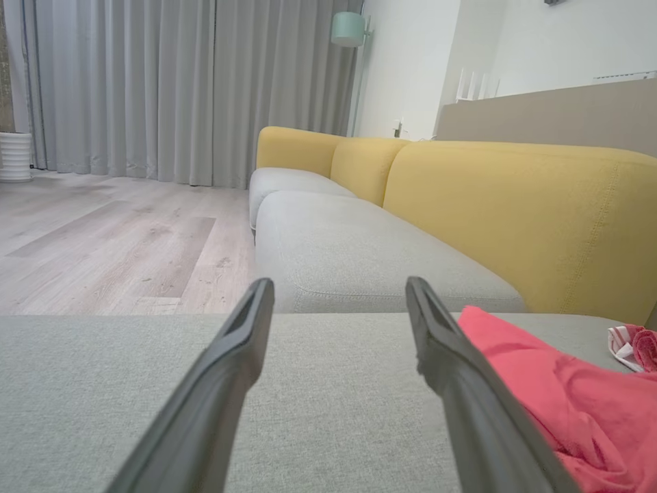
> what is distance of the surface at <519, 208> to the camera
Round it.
about 0.8 m
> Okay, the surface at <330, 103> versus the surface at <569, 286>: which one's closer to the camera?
the surface at <569, 286>
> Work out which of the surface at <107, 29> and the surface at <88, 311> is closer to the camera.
the surface at <88, 311>
